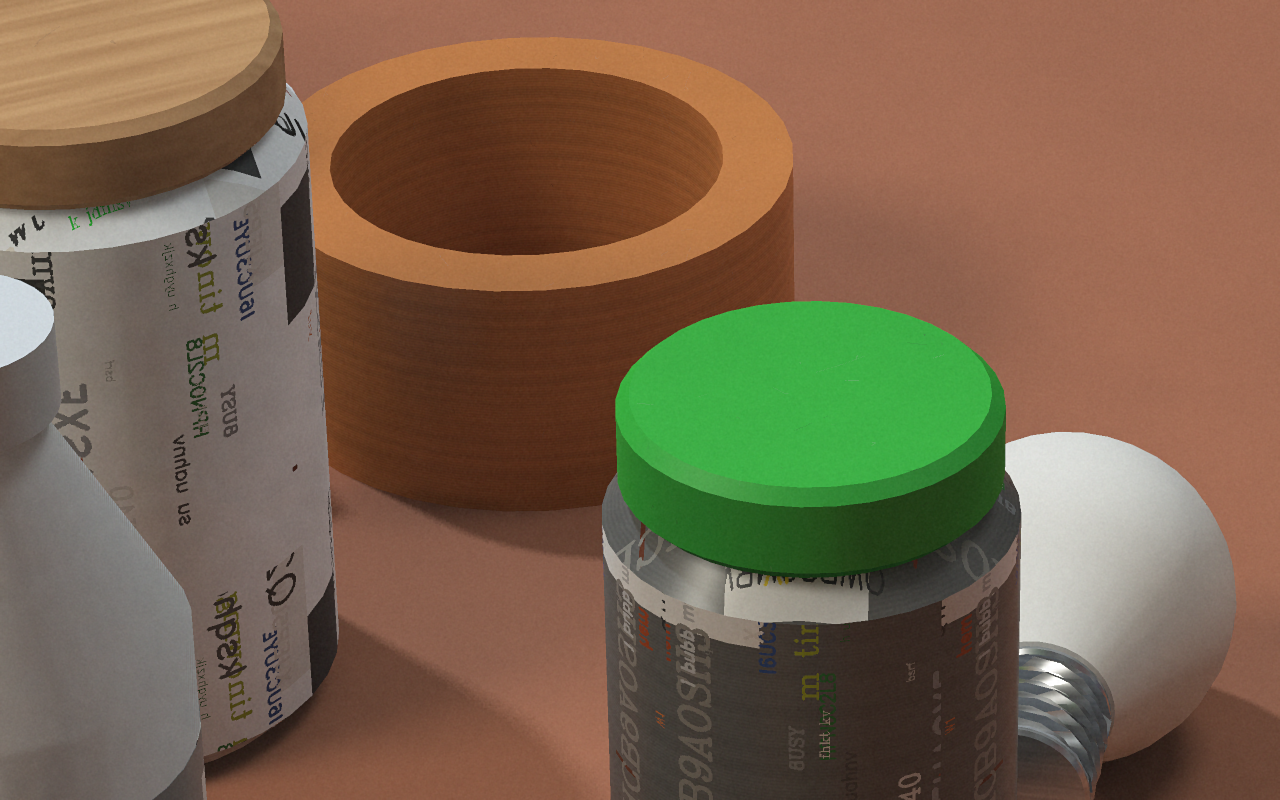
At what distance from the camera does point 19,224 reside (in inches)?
34.64

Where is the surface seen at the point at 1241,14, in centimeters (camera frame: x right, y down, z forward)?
(13.3, -8.5, 118.4)

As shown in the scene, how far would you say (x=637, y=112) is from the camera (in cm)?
106.3

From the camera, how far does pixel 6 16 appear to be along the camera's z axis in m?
0.908

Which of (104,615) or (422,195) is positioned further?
(422,195)

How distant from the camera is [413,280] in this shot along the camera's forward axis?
0.993 m

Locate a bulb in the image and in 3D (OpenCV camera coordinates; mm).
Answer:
[1110, 606], at (79, 35, 900)

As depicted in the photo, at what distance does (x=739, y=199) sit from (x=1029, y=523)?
13.4cm

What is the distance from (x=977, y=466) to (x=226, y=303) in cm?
18.4

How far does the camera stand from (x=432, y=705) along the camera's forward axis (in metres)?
0.958

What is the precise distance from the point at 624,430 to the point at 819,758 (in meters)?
0.055

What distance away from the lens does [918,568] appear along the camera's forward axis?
0.758 m

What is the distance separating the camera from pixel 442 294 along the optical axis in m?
0.992

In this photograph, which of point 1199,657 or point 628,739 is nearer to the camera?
point 628,739

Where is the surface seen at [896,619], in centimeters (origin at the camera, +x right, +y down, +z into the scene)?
(3.6, 3.1, 75.5)

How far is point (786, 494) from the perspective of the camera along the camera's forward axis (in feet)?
2.449

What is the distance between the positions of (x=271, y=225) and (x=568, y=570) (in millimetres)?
124

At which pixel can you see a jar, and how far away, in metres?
(812, 564), 0.751 metres

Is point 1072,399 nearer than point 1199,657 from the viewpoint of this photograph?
No
